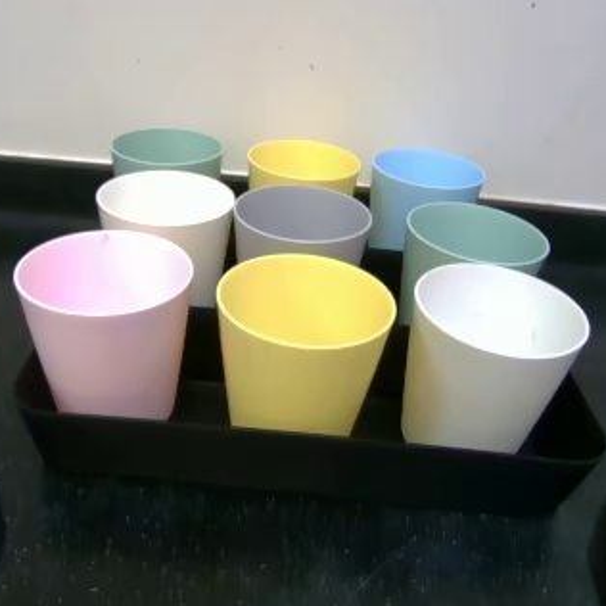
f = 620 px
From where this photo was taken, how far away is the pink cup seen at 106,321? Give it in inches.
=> ~9.5 in
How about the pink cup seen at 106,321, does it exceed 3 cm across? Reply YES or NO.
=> YES
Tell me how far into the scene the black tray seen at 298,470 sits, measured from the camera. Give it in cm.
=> ~26.9 cm
